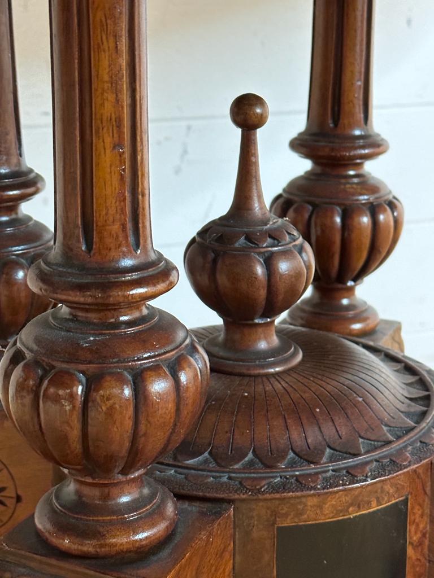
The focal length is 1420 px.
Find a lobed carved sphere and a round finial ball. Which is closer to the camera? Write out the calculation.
Lobed carved sphere: pixel (345, 234), depth ≈ 102.0 cm
Round finial ball: pixel (249, 112), depth ≈ 82.7 cm
Comparison: 82.7 < 102.0
Closer: round finial ball
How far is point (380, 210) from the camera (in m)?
1.022
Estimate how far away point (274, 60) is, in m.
1.348
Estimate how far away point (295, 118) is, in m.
1.389
